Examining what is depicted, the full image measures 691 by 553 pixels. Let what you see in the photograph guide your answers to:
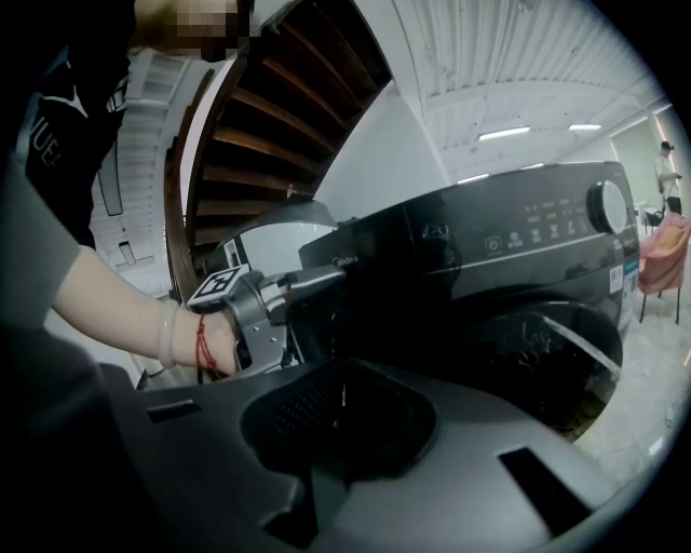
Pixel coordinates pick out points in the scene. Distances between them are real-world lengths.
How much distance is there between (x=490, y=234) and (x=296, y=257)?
51.0 cm

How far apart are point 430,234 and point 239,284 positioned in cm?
22.4

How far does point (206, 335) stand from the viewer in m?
0.122

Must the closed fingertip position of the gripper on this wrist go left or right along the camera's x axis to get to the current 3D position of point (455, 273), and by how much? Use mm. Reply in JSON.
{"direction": "right", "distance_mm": 133}

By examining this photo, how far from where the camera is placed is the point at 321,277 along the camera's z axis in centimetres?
20.1

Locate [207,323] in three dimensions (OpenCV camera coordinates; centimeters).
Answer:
(-13.9, 4.5, 12.9)

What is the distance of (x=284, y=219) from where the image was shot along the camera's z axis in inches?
20.68

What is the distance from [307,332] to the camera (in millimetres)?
194

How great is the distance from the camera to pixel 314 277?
0.649ft

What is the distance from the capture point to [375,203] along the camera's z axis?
155.7cm

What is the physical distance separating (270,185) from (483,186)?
160.2 centimetres

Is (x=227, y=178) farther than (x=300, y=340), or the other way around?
(x=227, y=178)

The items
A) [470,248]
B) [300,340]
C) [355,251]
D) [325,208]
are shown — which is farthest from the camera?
[325,208]

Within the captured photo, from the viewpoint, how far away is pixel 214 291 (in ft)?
0.503

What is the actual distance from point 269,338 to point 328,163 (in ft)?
6.408

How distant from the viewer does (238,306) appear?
0.449 ft

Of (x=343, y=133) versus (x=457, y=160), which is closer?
(x=343, y=133)

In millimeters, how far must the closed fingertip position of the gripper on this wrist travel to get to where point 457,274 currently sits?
159

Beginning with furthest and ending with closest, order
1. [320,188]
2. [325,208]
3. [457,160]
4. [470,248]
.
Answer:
[457,160] > [320,188] > [325,208] > [470,248]

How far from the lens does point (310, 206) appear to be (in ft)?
2.019

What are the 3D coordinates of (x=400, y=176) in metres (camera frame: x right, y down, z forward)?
(0.519, -1.002, 1.397)

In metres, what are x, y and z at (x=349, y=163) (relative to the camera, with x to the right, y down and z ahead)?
(0.022, -1.221, 1.509)

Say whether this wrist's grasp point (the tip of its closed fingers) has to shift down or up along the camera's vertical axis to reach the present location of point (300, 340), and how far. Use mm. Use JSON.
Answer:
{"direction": "down", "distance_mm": 23}

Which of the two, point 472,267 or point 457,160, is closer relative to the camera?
point 472,267

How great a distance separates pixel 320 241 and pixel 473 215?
21.6 cm

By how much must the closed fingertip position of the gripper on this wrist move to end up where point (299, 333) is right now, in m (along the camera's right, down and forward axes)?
(-0.052, 0.014, 0.083)
